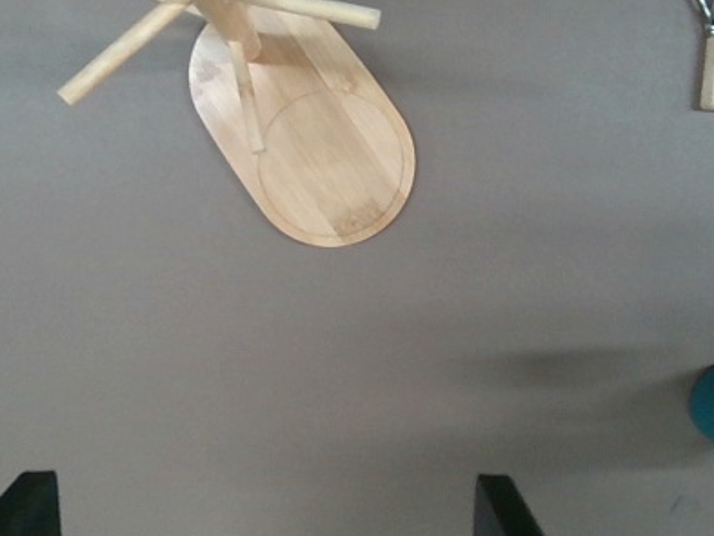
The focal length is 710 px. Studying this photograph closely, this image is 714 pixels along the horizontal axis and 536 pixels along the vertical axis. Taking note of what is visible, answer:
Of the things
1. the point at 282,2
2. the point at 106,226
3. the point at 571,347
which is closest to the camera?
the point at 282,2

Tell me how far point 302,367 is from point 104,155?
0.809ft

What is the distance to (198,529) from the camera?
63.2cm

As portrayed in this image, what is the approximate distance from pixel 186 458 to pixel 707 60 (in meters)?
0.55

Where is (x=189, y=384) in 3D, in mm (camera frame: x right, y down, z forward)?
(-146, 101, 609)

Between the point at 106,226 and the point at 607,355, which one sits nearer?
the point at 106,226

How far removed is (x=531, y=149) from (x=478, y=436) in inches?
10.01

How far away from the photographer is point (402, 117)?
585 millimetres

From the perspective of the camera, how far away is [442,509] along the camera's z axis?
0.65 m

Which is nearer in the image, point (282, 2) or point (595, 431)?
point (282, 2)

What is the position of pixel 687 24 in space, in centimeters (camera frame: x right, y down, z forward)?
(27.2, -20.1, 59.0)

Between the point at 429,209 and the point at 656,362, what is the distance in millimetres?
244

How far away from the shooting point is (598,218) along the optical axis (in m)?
0.61

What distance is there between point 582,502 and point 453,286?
234mm

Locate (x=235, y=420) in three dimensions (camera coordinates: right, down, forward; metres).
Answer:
(-0.108, 0.134, 0.618)

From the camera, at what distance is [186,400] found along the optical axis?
2.006 feet

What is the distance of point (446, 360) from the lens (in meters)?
0.62

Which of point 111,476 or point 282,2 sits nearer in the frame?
point 282,2

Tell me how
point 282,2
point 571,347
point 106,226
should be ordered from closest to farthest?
1. point 282,2
2. point 106,226
3. point 571,347

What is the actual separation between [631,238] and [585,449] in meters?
0.19

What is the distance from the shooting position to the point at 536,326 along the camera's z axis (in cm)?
62.3

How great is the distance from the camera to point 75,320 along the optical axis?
59.3 centimetres

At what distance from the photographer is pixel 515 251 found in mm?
611
